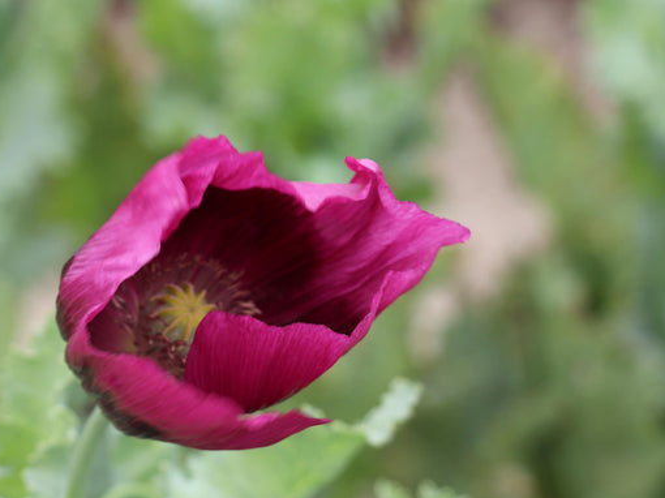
<question>Which one's nearer, the spot at x=155, y=467 or the dark flower center? Format: JSON</question>
<answer>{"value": "dark flower center"}</answer>
<question>If I'm looking through this camera, how far away is the spot at x=363, y=295 in centimetres? A rough figure will do. Format: JSON</question>
<answer>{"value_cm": 39}</answer>
<question>Tell me how far into the scene the purple poppy flower sits, measured from the camera. [centimetres] A rough figure will do. Format: JSON</question>
<answer>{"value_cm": 40}</answer>
<question>Based on this photo, what's the distance between the spot at x=363, y=295 and the purple poppy flower at x=234, y=293 in centimetres? A rough figure will do. Format: JSON</question>
<answer>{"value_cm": 3}</answer>
